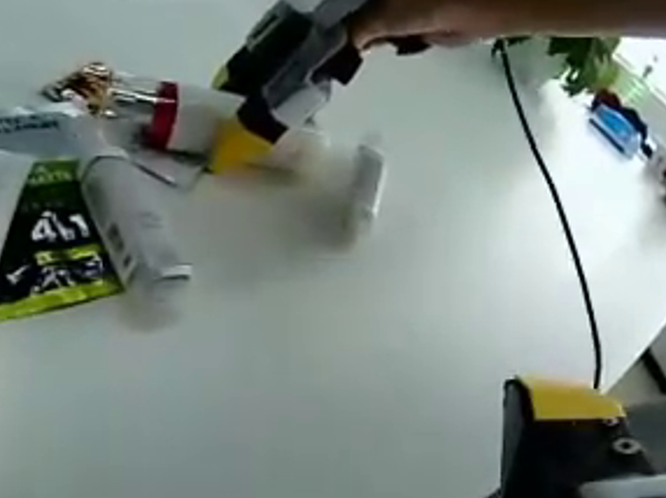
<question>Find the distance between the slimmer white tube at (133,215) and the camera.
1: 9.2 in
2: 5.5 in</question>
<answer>1</answer>
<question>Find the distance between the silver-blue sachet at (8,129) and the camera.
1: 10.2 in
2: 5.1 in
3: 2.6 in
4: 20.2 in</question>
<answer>1</answer>
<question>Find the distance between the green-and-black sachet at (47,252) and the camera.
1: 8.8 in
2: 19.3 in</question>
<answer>1</answer>
